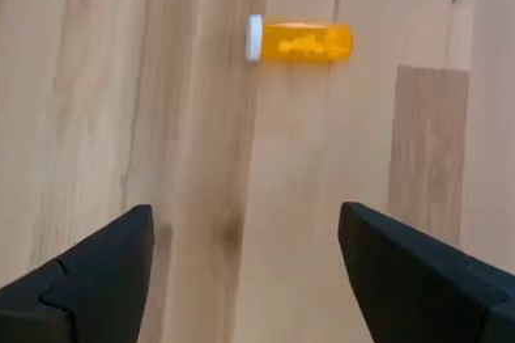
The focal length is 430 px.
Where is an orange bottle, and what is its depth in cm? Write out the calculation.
Position in the image: (302, 42)
Edges: (248, 37), (352, 41)
Span in pixels = √((352 - 248)² + (41 - 37)²) = 104 px
Real span ≈ 6.3 cm
Depth = focal length · real span / span in pixels = 430 · 6.3 / 104 = 26.0 cm
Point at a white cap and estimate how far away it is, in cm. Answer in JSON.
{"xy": [256, 20], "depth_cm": 25.5}
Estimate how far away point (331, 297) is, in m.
0.260
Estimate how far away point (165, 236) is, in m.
0.265
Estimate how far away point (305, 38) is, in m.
0.256
